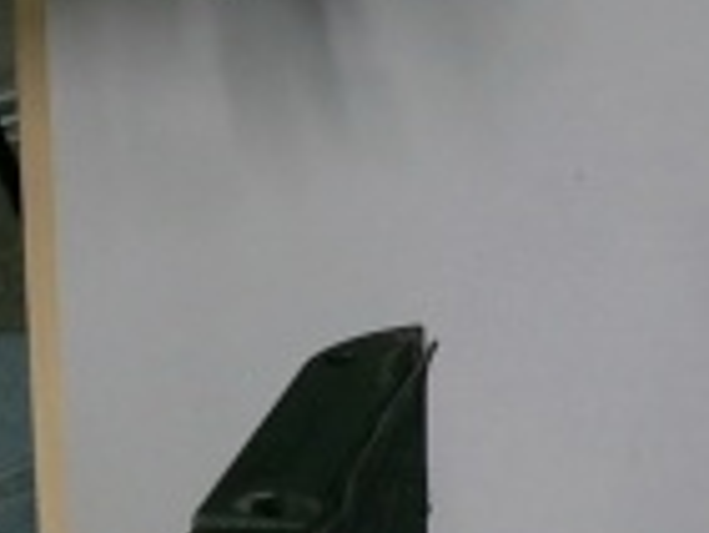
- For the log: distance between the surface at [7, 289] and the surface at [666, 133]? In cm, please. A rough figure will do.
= 96
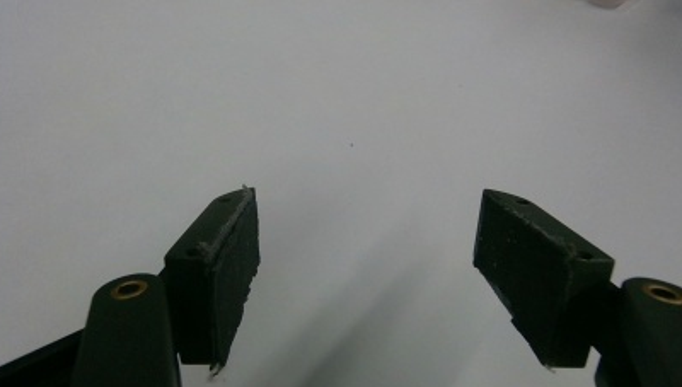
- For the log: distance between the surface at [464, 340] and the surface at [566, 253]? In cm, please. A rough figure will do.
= 9
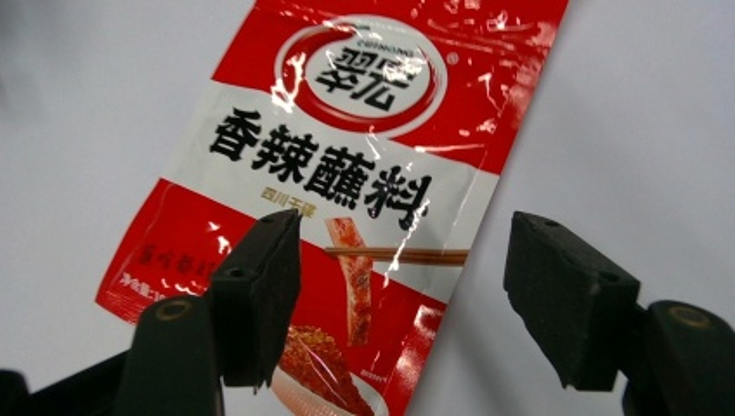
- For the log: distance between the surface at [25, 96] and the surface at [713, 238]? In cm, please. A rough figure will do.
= 37
